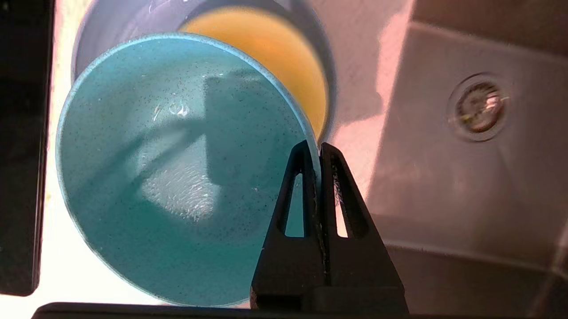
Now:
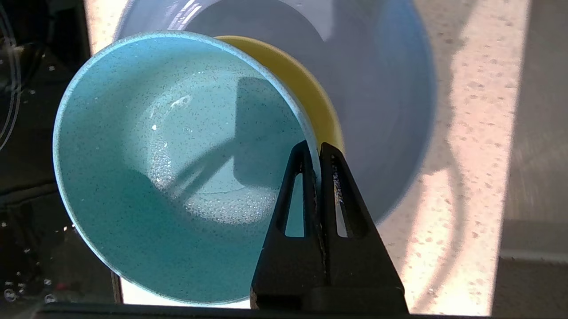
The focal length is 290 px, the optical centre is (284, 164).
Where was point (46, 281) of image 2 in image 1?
out of view
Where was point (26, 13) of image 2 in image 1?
out of view
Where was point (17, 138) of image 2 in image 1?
out of view
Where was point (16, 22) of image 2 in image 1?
out of view
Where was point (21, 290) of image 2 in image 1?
out of view
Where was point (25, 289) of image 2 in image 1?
out of view
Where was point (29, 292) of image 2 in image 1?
out of view
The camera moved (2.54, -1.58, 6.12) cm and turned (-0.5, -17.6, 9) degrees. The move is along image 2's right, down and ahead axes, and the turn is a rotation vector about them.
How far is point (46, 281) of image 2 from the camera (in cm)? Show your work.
Match in image 1: out of view, so can't triangulate
Depth by eye ~ 25.2 cm
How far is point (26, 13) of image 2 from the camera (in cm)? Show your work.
Match in image 1: out of view, so can't triangulate
Depth by eye ~ 20.8 cm
